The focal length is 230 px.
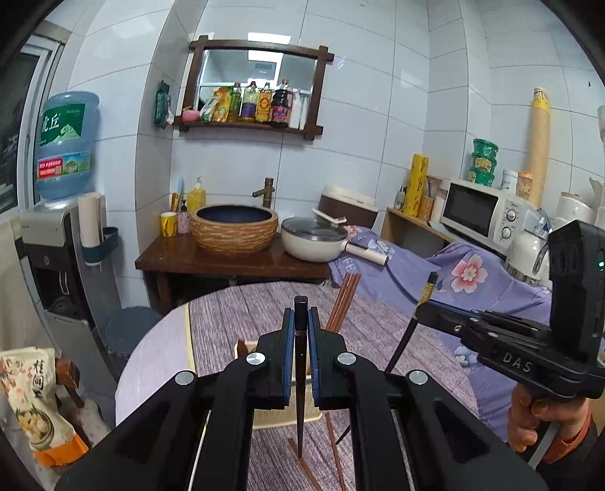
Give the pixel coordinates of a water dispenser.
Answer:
(61, 257)

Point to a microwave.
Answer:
(480, 215)

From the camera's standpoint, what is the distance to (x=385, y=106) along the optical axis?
1114 mm

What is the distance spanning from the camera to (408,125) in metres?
1.18

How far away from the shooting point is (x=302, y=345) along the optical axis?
116 millimetres

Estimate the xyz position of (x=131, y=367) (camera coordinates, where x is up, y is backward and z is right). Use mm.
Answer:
(-233, -338, -349)

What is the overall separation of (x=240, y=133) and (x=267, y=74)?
373mm

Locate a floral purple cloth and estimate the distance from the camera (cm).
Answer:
(473, 276), 70.8 cm

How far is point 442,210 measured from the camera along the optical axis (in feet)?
3.39

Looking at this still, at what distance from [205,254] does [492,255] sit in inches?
45.40

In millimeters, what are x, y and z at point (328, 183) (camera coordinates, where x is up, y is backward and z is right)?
(395, -1251, 145)

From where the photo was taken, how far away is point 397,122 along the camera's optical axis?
1.17 metres

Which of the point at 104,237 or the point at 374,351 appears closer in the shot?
the point at 374,351

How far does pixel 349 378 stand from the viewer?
7.1cm

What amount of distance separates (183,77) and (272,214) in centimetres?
91.3

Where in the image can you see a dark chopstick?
(301, 378)

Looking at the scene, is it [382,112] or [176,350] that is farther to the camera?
[382,112]

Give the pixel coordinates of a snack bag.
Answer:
(38, 408)

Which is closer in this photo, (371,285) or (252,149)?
(371,285)

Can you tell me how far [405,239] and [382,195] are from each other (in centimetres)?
32.9

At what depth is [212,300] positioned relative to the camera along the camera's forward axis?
1.972ft

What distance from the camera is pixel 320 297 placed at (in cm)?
71.5

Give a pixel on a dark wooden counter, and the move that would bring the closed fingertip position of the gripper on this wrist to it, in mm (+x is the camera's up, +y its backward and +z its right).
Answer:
[235, 261], offset (9, -729, -255)
